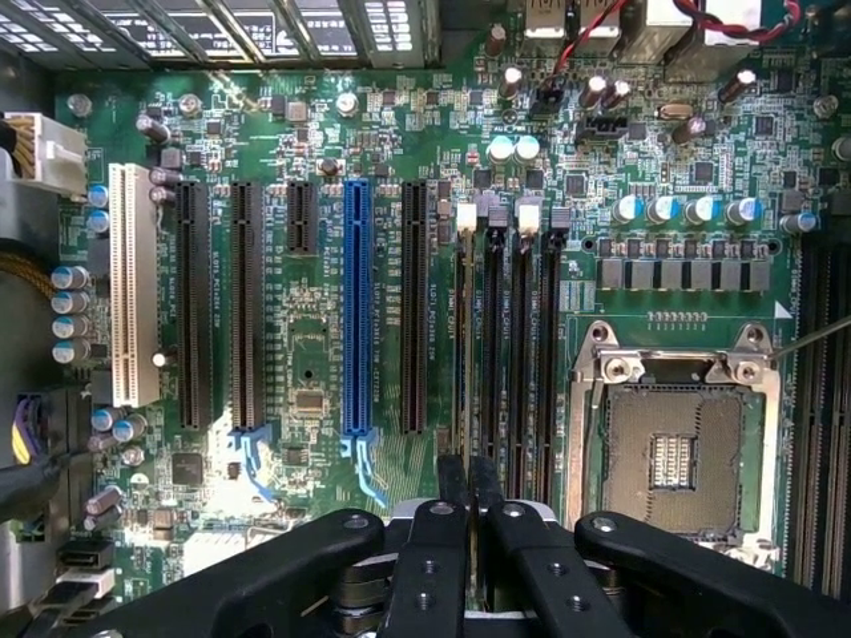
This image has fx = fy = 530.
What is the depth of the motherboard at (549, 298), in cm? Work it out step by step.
True size ≈ 26.5 cm
Edges: (89, 318), (799, 288)
Apparent size = √((799 − 89)² + (318 − 288)²) = 711 px
Depth = focal length × true size / apparent size = 530 × 26.5 / 711 = 19.8 cm
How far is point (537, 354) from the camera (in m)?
0.192
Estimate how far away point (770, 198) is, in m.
0.188
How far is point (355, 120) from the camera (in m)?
0.192
